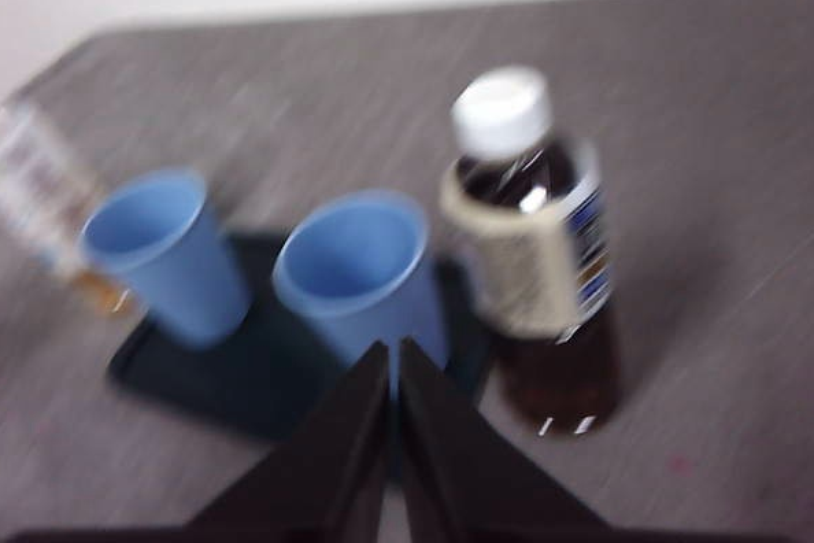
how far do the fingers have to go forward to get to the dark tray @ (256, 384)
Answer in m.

The along-axis distance from the fingertips to the dark tray @ (256, 384) works out to 0.233 meters.

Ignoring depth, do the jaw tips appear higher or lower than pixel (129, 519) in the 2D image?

In the 2D image, the jaw tips appear higher than pixel (129, 519).

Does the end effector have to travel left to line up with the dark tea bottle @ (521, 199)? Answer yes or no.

No

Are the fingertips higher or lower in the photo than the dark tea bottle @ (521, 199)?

In the photo, the fingertips appear lower than the dark tea bottle @ (521, 199).

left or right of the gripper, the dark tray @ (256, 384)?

The side of the gripper that the dark tray @ (256, 384) is on is the left.

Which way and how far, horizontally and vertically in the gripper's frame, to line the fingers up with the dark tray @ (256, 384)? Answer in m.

To line the gripper up with the dark tray @ (256, 384) in its own frame, it should move 0.088 meters left and 0.180 meters down.

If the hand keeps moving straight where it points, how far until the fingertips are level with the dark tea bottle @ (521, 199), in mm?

Ignoring sideways offset, the dark tea bottle @ (521, 199) is ahead of the fingertips along the gripper's pointing direction by 110 millimeters.

